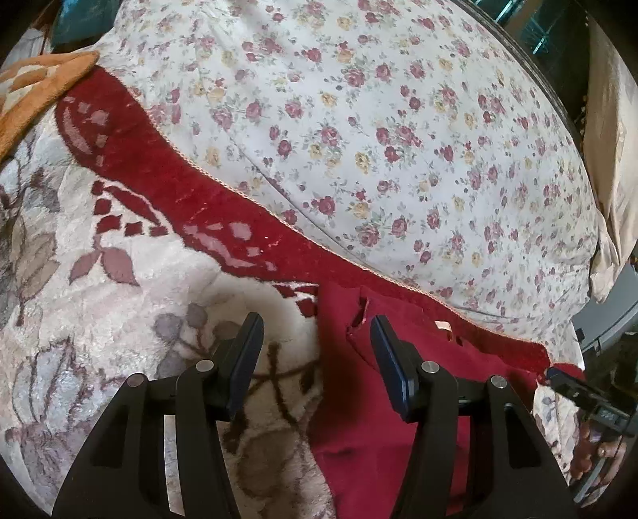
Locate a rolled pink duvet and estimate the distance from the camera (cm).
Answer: I don't see any rolled pink duvet in this image.
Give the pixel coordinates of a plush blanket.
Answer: <132, 279>
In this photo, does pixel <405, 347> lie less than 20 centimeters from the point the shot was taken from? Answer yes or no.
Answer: Yes.
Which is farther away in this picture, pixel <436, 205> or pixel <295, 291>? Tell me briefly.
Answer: Pixel <436, 205> is farther.
